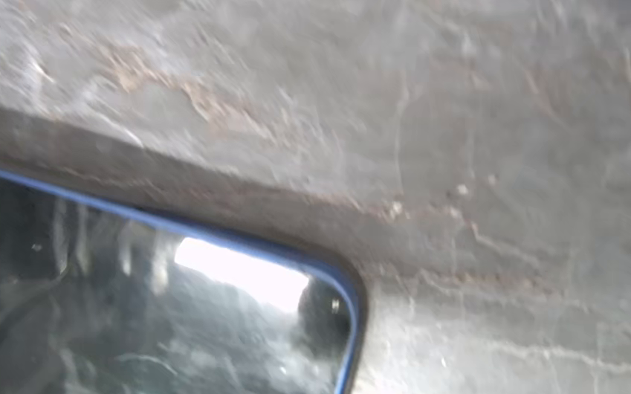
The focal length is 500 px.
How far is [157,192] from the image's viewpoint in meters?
0.14

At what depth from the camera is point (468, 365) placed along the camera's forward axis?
0.13 meters

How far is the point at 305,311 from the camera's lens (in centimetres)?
12.5

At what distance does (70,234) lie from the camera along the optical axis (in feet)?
0.43

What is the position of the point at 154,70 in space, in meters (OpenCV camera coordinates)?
(-0.043, -0.031, 0.131)

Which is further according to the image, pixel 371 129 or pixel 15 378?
pixel 15 378

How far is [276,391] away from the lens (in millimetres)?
132

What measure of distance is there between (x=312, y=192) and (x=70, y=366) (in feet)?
0.28

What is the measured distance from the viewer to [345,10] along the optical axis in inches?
4.75

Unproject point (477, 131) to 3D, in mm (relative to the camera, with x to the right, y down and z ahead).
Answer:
(37, -14, 120)

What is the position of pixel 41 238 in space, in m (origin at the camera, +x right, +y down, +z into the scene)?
(-0.075, 0.011, 0.132)

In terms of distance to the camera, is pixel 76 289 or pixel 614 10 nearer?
pixel 614 10

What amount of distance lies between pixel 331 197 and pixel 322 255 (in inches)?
0.58

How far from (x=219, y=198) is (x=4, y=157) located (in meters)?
0.06

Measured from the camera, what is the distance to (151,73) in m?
0.13

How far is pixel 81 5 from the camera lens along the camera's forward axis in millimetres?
132

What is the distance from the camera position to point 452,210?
12.4 cm

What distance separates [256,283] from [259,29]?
59 millimetres

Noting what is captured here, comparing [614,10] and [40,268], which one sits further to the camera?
[40,268]

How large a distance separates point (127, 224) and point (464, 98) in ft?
0.29
